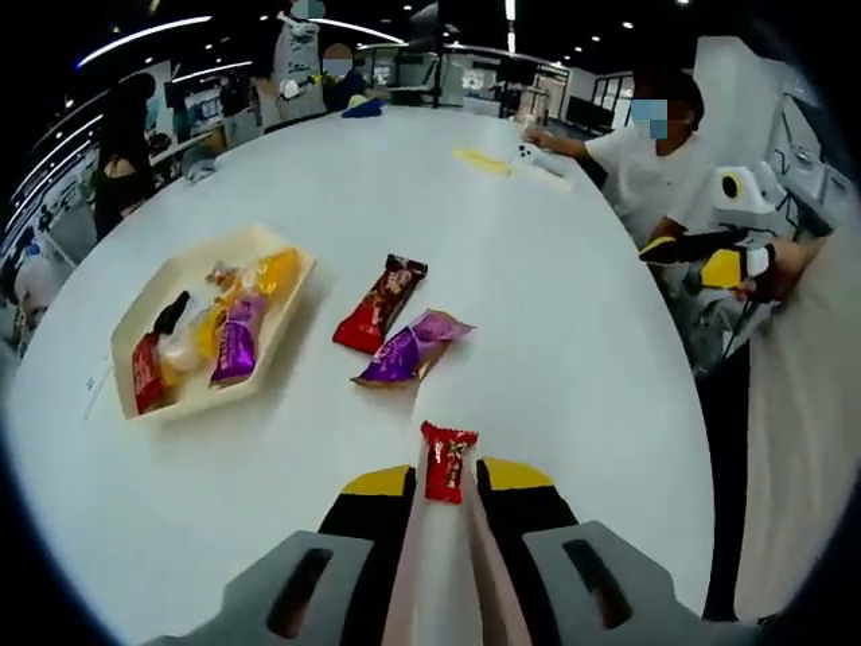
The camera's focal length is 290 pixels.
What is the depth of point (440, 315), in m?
0.20
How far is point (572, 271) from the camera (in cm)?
28.6
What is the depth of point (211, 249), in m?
0.22
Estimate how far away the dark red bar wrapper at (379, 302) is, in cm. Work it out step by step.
Actual size: about 2.8 cm
Endpoints: (367, 294), (397, 315)
Size in the image = sqrt((397 - 367)^2 + (315 - 294)^2) = 37 px
Distance = focal length * actual size / size in the image = 290 * 2.8 / 37 = 21.9 cm
